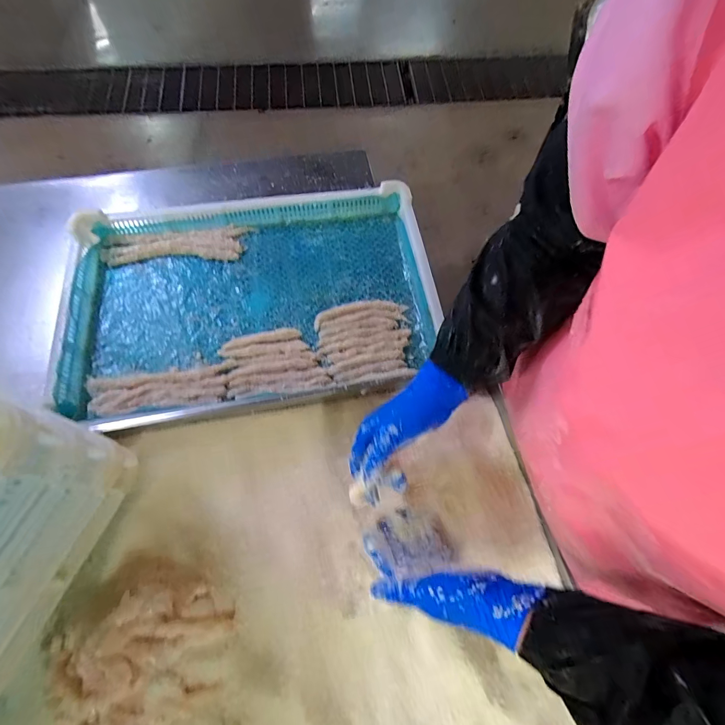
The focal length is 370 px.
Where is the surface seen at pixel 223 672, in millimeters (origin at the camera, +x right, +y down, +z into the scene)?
(-156, 346, 413)

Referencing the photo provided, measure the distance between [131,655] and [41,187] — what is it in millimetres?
871

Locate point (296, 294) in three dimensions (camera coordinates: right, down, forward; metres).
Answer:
(-0.113, -0.116, 0.635)

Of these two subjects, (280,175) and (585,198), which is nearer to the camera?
(585,198)

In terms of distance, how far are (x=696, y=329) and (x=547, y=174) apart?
221 millimetres

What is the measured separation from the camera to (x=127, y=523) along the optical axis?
484 millimetres

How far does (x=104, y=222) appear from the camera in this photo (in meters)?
0.649

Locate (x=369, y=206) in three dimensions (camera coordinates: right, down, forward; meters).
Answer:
(0.012, -0.295, 0.699)

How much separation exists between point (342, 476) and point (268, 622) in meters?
0.185

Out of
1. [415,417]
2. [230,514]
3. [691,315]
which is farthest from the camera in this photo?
[230,514]

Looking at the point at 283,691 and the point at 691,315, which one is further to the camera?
the point at 283,691

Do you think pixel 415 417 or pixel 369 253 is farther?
pixel 369 253

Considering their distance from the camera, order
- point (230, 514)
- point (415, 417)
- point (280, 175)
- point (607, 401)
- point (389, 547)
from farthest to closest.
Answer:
point (280, 175)
point (230, 514)
point (389, 547)
point (415, 417)
point (607, 401)

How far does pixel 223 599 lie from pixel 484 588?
306 millimetres

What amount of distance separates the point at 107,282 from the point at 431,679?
0.755 metres

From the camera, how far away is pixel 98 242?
25.90 inches

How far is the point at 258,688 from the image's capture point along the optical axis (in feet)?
1.328

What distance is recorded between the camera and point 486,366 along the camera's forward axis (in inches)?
15.19

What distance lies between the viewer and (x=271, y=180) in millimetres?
750

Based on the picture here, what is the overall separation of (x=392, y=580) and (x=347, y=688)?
0.492 ft

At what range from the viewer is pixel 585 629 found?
293mm

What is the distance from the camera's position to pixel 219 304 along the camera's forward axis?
0.627 m

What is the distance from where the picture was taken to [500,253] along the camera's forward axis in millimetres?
379
